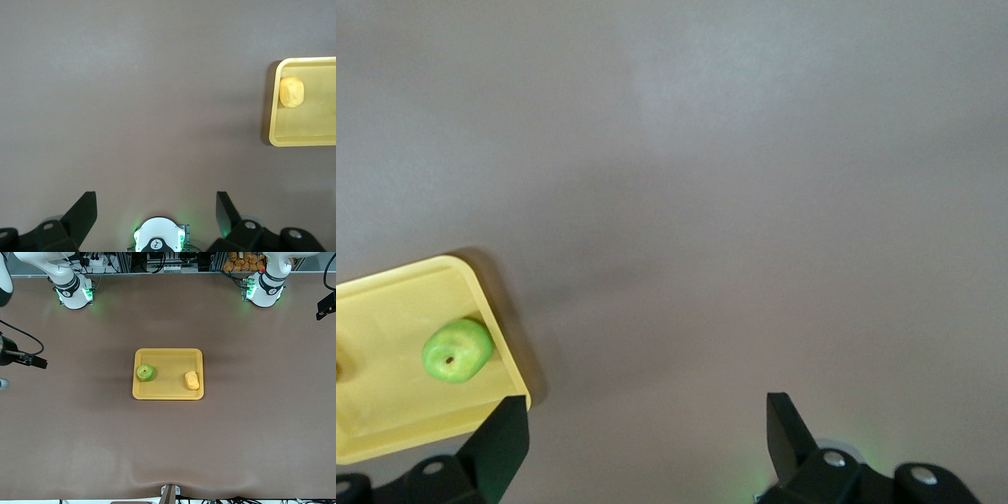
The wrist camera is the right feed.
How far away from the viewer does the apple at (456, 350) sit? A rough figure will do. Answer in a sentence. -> The apple at (456, 350) sits 51 cm from the camera.
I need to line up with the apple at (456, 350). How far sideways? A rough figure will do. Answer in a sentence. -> Lining my fingers up with the apple at (456, 350) takes a sideways move of 26 cm to the left.
